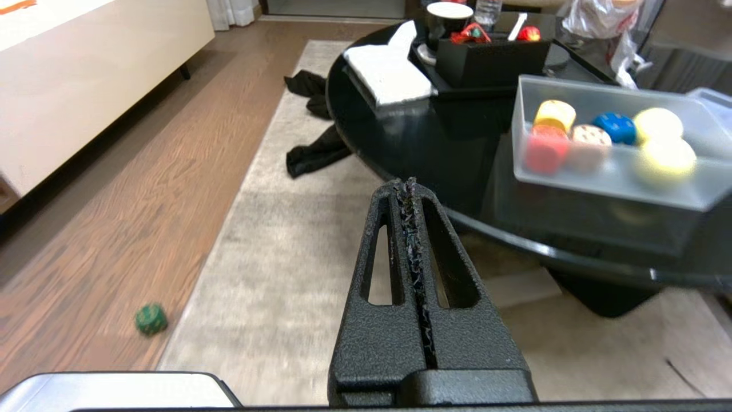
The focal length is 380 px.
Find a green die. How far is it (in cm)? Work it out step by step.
Location: (151, 318)
Endpoints: (143, 305), (156, 333)
Apparent span = √((156 − 143)² + (333 − 305)²) = 31 px
Real span ≈ 6.3 cm
Distance = focal length × real span ÷ apparent span = 380 × 6.3 ÷ 31 = 77.2 cm
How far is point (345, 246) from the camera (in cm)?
95.3
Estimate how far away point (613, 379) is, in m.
0.713
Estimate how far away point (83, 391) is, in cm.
46.5
